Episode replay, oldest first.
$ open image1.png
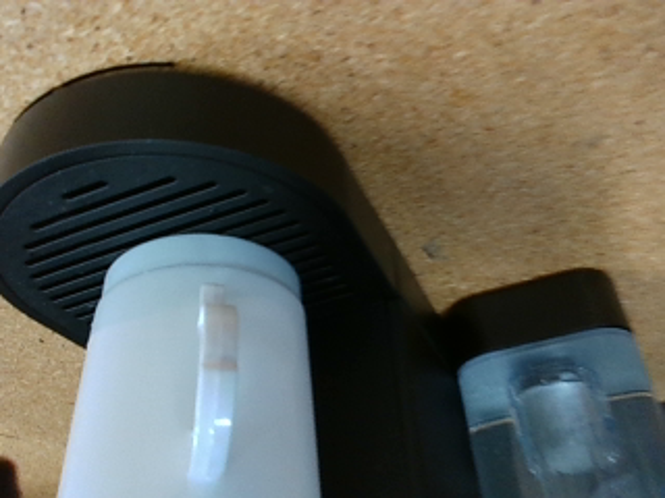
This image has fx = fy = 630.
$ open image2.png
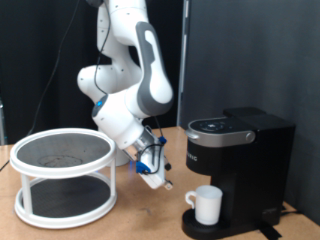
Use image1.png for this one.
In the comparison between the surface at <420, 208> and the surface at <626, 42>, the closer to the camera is the surface at <626, 42>.
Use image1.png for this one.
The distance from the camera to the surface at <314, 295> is 8.9 inches.
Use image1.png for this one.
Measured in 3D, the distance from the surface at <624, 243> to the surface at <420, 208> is 3.8 inches.
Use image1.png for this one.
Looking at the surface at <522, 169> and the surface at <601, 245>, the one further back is the surface at <601, 245>.
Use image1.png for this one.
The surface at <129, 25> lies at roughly 6.5 inches from the camera.
